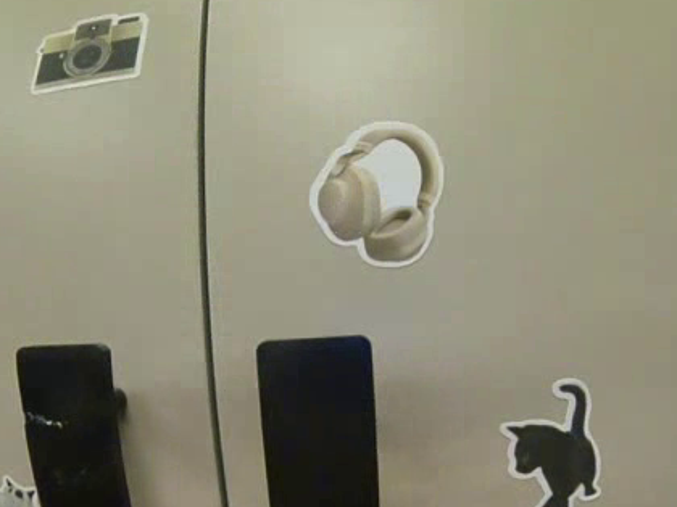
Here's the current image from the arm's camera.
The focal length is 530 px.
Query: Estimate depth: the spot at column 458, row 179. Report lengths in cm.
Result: 17 cm.
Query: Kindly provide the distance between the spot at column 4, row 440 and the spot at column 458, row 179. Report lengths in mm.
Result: 197 mm.
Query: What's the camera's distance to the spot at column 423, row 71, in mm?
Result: 177 mm.
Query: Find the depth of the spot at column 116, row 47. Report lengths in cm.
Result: 18 cm.
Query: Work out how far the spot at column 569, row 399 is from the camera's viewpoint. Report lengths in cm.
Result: 16 cm.
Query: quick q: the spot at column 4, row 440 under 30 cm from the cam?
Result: Yes.
